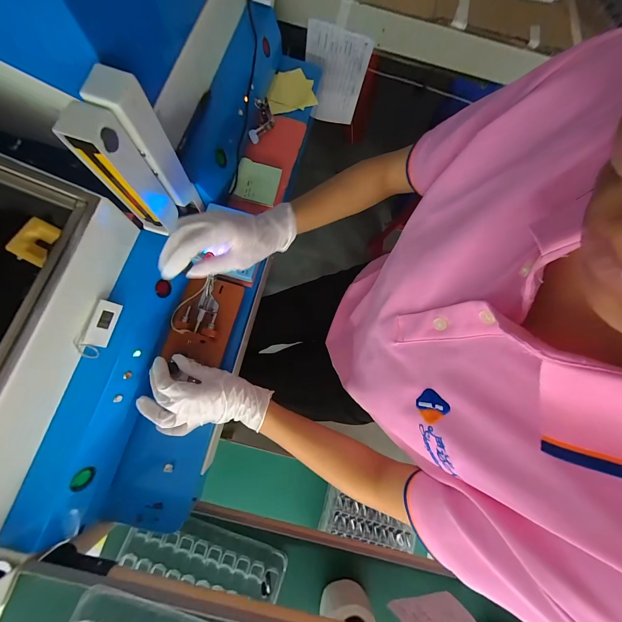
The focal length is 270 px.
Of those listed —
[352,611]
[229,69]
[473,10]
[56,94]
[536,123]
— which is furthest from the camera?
[473,10]

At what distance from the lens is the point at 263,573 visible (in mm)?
427

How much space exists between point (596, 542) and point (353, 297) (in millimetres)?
389

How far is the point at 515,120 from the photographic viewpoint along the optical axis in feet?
0.636

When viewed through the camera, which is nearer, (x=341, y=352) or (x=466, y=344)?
(x=466, y=344)

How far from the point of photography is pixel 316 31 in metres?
0.538

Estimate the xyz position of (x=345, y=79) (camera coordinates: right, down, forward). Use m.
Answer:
(0.081, -0.539, 0.617)

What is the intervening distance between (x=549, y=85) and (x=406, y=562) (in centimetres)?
65.8

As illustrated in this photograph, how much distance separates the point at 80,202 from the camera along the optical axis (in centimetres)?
29.9

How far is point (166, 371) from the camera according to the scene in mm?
346

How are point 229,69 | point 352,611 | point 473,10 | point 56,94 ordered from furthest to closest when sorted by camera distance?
point 473,10
point 229,69
point 352,611
point 56,94

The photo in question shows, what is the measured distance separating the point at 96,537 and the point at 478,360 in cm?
52.5

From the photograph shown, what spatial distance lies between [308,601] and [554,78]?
0.707m

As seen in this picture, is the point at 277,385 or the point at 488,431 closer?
the point at 488,431

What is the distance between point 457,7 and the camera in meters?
0.515

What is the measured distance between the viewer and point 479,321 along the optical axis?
0.203m

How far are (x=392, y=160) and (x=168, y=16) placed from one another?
2.217ft

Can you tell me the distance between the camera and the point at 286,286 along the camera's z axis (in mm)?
1213

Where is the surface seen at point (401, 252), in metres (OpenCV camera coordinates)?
(0.104, -0.067, 0.303)

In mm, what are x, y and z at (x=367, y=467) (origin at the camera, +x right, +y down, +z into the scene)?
(72, 199, 337)

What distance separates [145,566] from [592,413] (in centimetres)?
58.6

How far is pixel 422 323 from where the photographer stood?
0.252 metres

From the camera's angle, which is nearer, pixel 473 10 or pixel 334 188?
pixel 334 188
